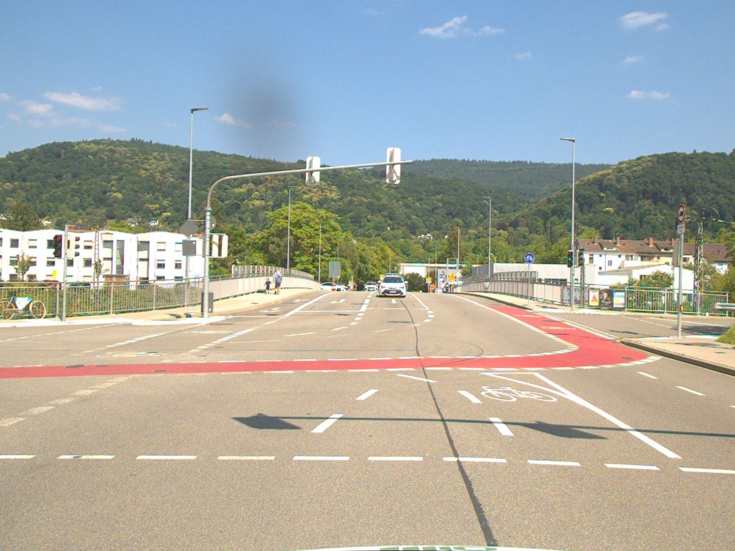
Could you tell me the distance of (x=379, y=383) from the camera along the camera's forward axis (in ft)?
36.5

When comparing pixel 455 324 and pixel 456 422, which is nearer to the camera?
pixel 456 422

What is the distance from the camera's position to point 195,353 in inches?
613

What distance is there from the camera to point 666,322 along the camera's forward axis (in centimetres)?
3196

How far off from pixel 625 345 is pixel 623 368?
19.8ft

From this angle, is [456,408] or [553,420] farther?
[456,408]

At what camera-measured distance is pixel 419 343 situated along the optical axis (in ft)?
59.2

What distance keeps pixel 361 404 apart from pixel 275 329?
46.7 ft

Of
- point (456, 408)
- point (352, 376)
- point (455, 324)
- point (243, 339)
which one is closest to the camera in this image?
point (456, 408)

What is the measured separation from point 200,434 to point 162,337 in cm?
1326

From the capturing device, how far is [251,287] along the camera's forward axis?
162ft

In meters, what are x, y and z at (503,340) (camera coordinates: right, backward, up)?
(3.75, -20.36, -1.70)

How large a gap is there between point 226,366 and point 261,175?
16404mm

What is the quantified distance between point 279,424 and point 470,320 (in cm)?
2159

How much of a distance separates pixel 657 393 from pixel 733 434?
10.2ft

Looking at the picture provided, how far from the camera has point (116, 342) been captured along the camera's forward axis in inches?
724

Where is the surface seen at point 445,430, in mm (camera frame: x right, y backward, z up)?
(799, -7540, -1512)

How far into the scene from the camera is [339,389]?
10.5 meters

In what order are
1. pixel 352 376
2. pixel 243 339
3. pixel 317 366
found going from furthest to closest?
pixel 243 339 > pixel 317 366 > pixel 352 376

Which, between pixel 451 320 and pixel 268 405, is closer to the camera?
pixel 268 405

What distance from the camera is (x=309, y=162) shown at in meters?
29.0

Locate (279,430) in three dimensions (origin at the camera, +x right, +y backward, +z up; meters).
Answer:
(-0.90, -7.64, -1.51)

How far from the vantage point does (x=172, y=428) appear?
7670 mm
